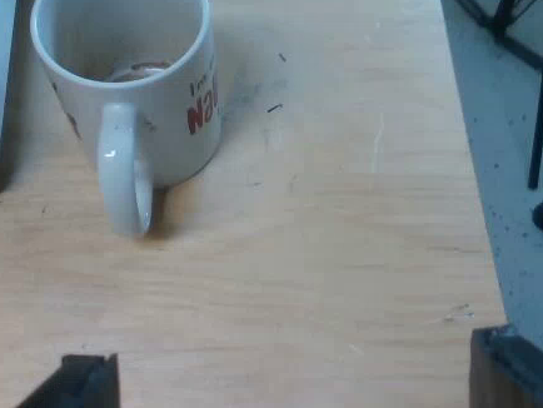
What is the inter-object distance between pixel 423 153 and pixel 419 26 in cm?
9.1

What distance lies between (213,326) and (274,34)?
0.629ft

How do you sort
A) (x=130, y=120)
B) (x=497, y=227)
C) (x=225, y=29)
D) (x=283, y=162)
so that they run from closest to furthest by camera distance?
1. (x=130, y=120)
2. (x=283, y=162)
3. (x=225, y=29)
4. (x=497, y=227)

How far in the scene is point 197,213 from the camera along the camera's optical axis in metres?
0.419

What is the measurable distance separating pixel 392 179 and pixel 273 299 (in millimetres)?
98

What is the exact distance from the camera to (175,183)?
42.5 cm

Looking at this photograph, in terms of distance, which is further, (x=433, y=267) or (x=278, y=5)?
(x=278, y=5)

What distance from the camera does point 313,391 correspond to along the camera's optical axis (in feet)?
1.225

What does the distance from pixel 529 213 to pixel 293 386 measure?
980 millimetres

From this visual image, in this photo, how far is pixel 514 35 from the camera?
1.408m

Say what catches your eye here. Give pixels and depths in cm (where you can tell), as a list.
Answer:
- table [339,263]: 40.5 cm
- white mug [128,75]

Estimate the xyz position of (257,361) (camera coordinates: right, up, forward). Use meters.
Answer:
(-0.007, -0.079, 0.380)

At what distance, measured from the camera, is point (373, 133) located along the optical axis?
0.444 meters

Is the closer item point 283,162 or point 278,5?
point 283,162

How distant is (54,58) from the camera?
36.9 centimetres

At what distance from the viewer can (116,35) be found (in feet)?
1.362

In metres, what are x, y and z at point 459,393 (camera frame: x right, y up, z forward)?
(0.092, -0.093, 0.374)

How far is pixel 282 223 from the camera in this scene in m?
0.416
